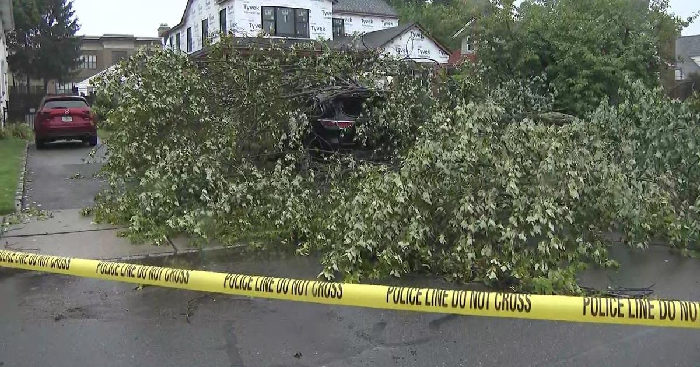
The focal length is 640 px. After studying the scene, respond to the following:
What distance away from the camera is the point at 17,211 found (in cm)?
871

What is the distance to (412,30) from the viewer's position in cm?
3141

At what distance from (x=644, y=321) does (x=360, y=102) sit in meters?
7.03

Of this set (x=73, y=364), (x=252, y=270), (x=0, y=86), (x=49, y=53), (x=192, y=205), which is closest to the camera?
(x=73, y=364)

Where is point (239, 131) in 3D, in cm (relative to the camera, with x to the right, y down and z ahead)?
(-146, -68, 842)

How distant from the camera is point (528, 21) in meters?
12.1

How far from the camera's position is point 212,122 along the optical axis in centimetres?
806

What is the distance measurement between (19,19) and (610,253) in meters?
37.3

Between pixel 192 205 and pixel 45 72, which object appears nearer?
pixel 192 205

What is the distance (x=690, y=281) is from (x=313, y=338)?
3.63m

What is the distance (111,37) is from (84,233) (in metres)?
61.6

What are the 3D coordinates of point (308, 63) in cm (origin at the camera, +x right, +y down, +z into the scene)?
(-57, -163, 867)

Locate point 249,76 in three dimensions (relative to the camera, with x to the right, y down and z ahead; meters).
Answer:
(-1.33, -1.41, 8.38)

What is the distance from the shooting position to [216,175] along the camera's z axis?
7.55 m

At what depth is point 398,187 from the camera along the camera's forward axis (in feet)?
19.2

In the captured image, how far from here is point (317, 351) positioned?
4.25 metres

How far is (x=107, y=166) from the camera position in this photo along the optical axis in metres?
8.71

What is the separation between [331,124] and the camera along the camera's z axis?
9477 millimetres

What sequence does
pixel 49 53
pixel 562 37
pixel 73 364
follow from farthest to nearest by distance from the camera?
1. pixel 49 53
2. pixel 562 37
3. pixel 73 364

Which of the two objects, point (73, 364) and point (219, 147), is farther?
point (219, 147)

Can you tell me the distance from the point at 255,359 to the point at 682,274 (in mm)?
4230

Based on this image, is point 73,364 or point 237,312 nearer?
point 73,364

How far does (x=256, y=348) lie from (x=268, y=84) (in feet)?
15.8
